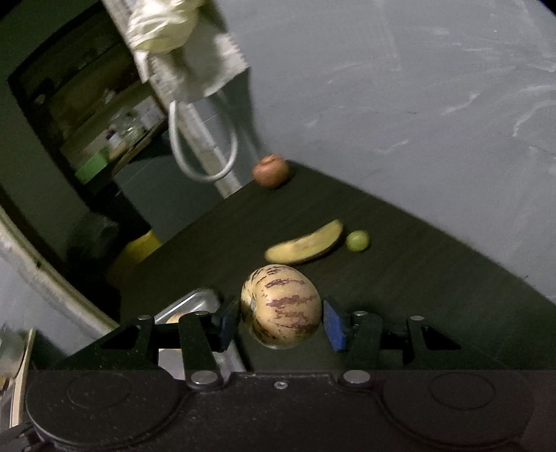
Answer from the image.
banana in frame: yes
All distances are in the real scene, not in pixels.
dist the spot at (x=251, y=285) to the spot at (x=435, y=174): 24.0 cm
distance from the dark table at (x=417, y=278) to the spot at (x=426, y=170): 12.3 cm
